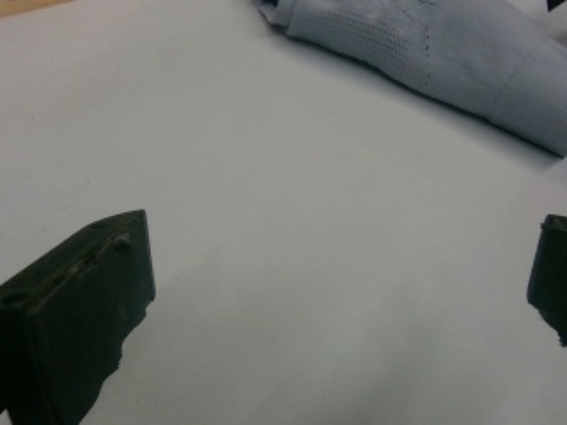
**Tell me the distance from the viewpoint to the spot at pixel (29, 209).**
around 19.3 centimeters

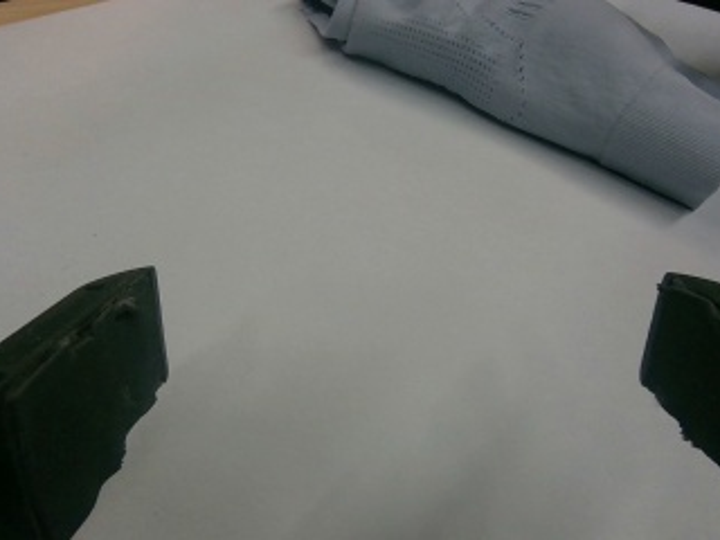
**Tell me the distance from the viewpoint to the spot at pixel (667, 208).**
around 25.0 centimeters

